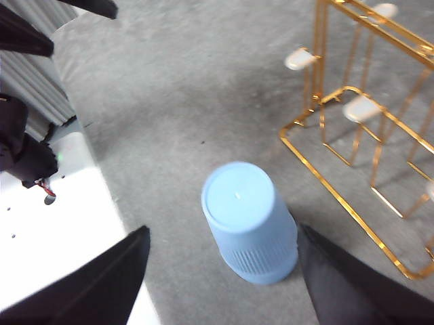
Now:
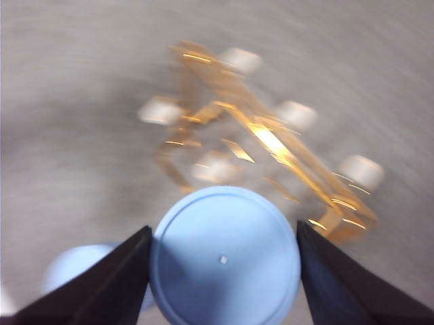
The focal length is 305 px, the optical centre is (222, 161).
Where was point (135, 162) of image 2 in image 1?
[257, 139]
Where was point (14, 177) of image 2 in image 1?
[150, 145]
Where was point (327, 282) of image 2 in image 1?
on the gripper
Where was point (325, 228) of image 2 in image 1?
out of view
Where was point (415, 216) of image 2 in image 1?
out of view
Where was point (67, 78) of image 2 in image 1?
[202, 69]
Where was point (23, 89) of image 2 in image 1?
[165, 77]
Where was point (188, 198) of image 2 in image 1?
moved
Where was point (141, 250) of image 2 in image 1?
on the gripper
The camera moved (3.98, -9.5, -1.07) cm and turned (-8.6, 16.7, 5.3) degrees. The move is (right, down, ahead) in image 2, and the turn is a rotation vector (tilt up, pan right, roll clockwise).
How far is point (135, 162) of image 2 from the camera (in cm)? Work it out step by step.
In image 1: (257, 139)
Lens distortion: small
Without the rotation = (257, 139) rotated by (8.6, -16.7, -5.3) degrees = (163, 92)
Shift in y = 92 - 162 = -70 px
Pixels from centre = 92 - 161 = -69 px
Depth = (focal length · move down - pixels from centre · move ahead) / shift = (305 · (-9.5) - (-69) · (-1.07)) / (-70) = (-2897.5 - 73.83) / (-70) = -2971.33 / (-70) = 42.4 cm
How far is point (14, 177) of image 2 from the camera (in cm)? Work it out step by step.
In image 1: (150, 145)
Lens distortion: small
Without the rotation = (150, 145) rotated by (8.6, -16.7, -5.3) degrees = (40, 105)
Shift in y = 105 - 177 = -72 px
Pixels from centre = 105 - 161 = -56 px
Depth = (focal length · move down - pixels from centre · move ahead) / shift = (305 · (-9.5) - (-56) · (-1.07)) / (-72) = (-2897.5 - 59.92) / (-72) = -2957.42 / (-72) = 41.1 cm
